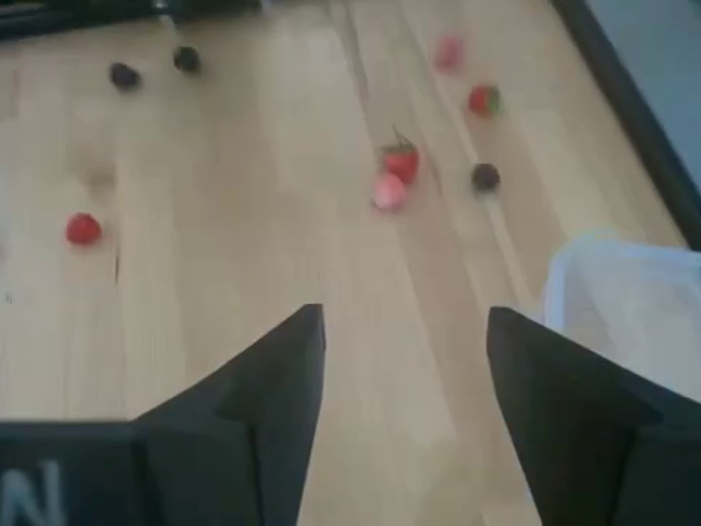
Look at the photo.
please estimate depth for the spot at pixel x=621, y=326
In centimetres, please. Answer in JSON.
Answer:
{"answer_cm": 37.5}
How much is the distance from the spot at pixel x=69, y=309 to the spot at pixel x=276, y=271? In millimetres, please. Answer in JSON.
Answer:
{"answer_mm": 169}
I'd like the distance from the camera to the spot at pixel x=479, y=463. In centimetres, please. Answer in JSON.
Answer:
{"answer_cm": 33.8}
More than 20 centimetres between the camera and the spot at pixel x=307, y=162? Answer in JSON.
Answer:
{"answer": true}
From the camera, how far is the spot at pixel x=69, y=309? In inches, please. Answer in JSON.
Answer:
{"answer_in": 15.1}
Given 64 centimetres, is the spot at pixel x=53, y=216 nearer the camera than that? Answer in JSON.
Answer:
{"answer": true}
